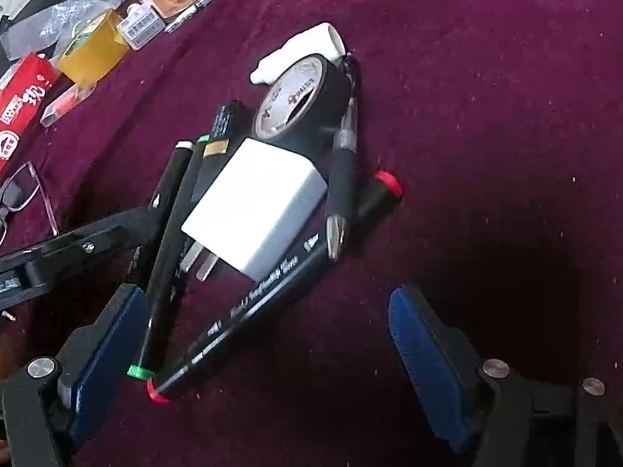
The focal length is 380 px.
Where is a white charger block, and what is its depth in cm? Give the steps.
Position in the image: (258, 204)
Edges: (220, 258), (294, 153)
Size in the image = √((294 − 220)² + (258 − 153)²) = 128 px
Real size ≈ 5.6 cm
Distance from the camera = focal length × real size / size in the image = 380 × 5.6 / 128 = 16.6 cm
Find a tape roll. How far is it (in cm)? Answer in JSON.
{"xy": [299, 114], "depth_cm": 17.8}
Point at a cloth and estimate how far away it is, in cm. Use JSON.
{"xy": [514, 108], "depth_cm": 15.3}
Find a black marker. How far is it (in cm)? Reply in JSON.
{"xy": [307, 260], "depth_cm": 15.1}
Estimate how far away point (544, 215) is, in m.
0.123
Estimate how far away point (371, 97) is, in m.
0.201
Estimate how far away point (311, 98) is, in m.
0.178
